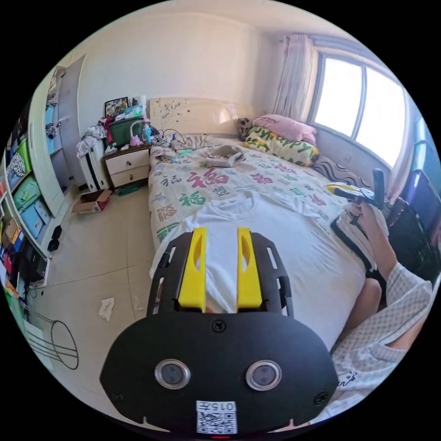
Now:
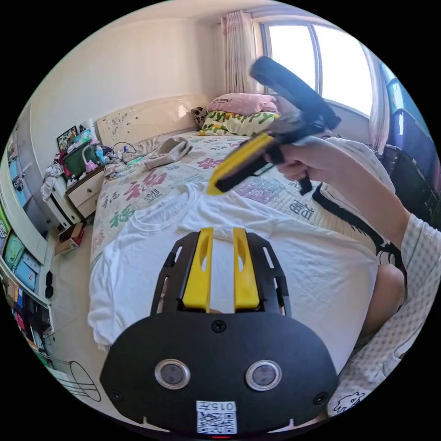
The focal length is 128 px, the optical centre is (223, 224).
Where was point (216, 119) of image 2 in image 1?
[260, 136]
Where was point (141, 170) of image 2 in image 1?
[198, 164]
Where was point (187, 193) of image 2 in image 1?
[251, 199]
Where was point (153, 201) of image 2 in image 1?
[224, 196]
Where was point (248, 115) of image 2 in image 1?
[290, 140]
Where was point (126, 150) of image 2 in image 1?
[175, 138]
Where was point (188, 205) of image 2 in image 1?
[255, 208]
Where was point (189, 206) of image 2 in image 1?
[256, 209]
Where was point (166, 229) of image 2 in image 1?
[242, 220]
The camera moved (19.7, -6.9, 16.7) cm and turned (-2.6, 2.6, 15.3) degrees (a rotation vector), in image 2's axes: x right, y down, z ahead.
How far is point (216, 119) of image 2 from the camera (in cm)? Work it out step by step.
In image 1: (260, 136)
Lens distortion: too large to triangulate
Depth by eye ≈ 138.6 cm
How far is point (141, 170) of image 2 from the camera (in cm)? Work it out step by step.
In image 1: (198, 164)
Lens distortion: too large to triangulate
Depth by eye ≈ 71.6 cm
